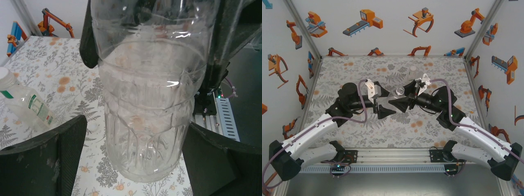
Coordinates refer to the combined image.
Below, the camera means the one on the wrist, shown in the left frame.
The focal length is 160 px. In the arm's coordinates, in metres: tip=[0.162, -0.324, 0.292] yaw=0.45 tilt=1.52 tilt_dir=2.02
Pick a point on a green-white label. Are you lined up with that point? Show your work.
Green-white label: pixel (30, 104)
Where the gripper would land if it went straight down: (130, 118)
Error right in the image ~ -0.246 m
Error up in the image ~ 0.137 m
Image right, in the arm's axes = (cos(yaw), sin(yaw)) = (cos(0.45), sin(0.45)) = (0.900, 0.435)
Image up, in the arm's axes = (-sin(yaw), cos(yaw)) = (-0.435, 0.900)
Move = error right * image right + error up * image up = -0.246 * (0.900, 0.435) + 0.137 * (-0.435, 0.900) = (-0.281, 0.016) m
Goal = tip + move = (0.162, -0.324) + (-0.281, 0.016) = (-0.119, -0.308) m
Length of the move = sqrt((-0.281)**2 + 0.016**2) = 0.281 m
Lined up (within 0.02 m)? 0.281 >= 0.02, so no
